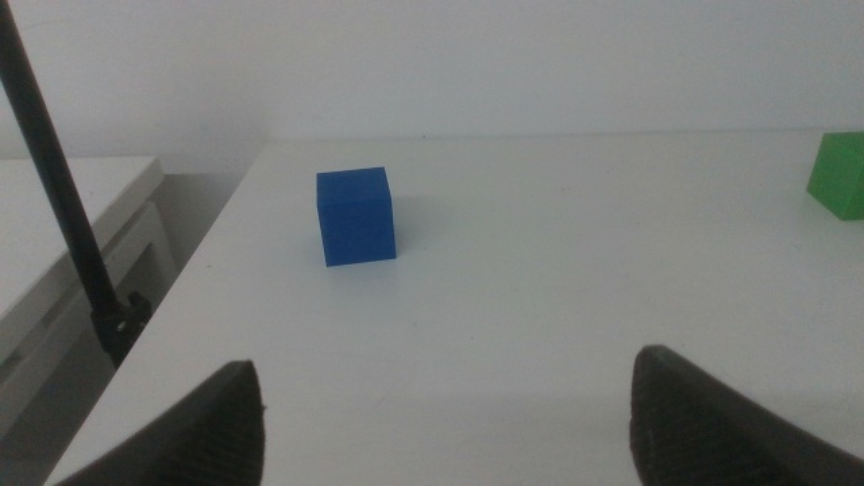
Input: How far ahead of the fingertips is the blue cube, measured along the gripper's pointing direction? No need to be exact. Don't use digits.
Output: Thirty-one centimetres.
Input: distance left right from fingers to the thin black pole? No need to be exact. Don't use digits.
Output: Left twenty-seven centimetres.
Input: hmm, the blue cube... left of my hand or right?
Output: Left.
